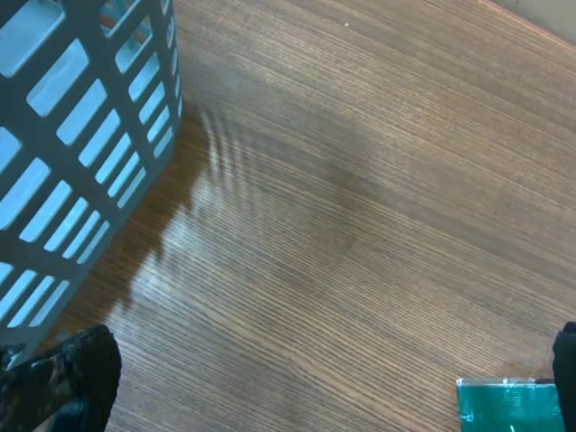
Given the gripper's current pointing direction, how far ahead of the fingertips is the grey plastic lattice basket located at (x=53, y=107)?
7.3 centimetres more.
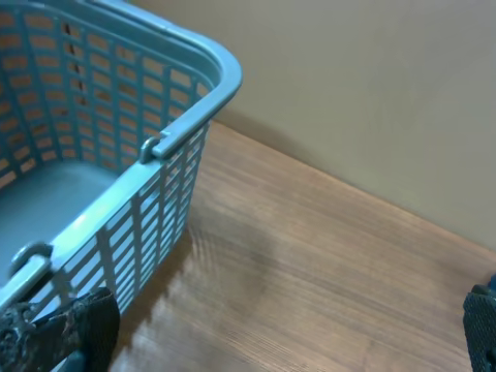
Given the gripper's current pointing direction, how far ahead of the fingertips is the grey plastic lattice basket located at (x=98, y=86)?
35.1 centimetres more.
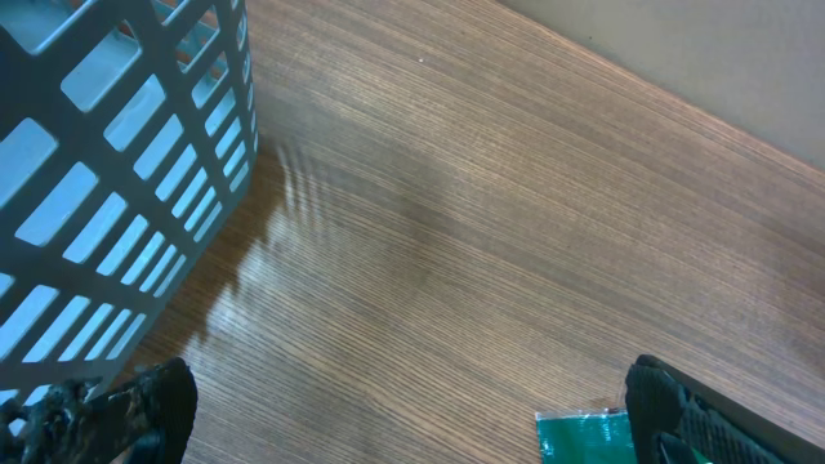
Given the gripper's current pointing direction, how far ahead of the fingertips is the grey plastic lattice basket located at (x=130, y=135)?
7.4 centimetres more.
